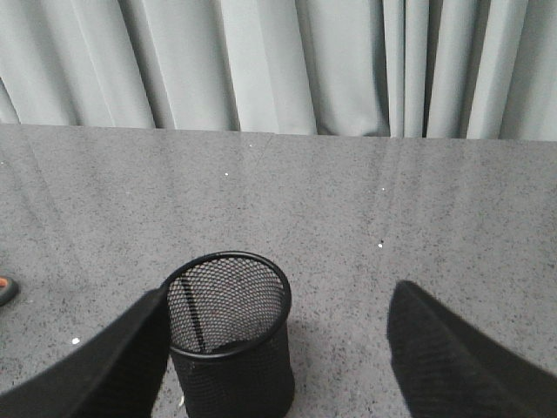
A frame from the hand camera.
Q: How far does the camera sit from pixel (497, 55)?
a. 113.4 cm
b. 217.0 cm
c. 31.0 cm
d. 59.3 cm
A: d
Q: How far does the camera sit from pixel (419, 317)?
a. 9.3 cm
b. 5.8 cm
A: a
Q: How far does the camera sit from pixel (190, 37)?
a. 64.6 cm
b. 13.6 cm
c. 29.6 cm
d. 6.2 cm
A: a
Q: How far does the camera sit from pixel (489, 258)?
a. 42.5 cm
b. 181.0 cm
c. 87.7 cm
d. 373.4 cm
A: a
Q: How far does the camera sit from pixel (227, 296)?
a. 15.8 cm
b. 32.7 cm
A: b
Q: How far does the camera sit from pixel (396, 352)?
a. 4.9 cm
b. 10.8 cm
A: b
